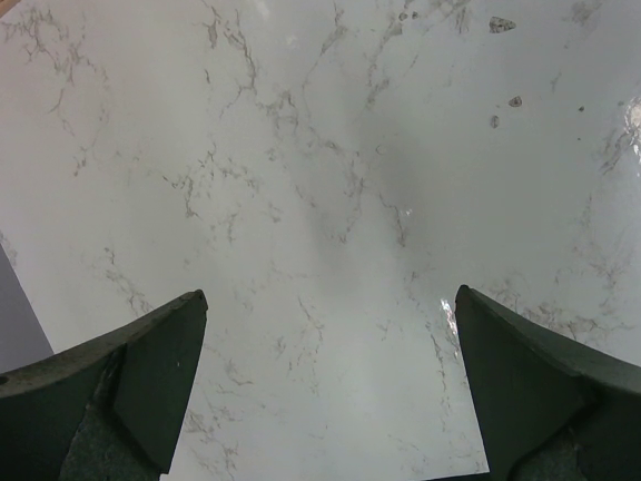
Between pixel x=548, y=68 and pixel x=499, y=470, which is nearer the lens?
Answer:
pixel x=499, y=470
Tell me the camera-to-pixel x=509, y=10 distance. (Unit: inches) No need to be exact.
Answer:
7
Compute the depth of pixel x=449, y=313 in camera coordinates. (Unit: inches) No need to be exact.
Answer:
9
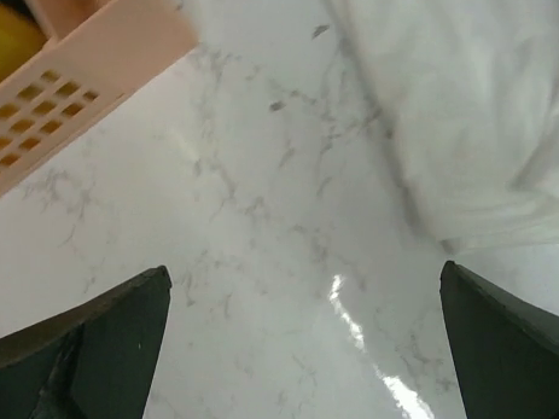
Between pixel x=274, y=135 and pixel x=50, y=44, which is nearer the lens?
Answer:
pixel x=50, y=44
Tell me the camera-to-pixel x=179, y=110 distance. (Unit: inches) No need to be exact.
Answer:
14
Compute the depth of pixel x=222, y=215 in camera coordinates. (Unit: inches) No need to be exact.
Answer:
14
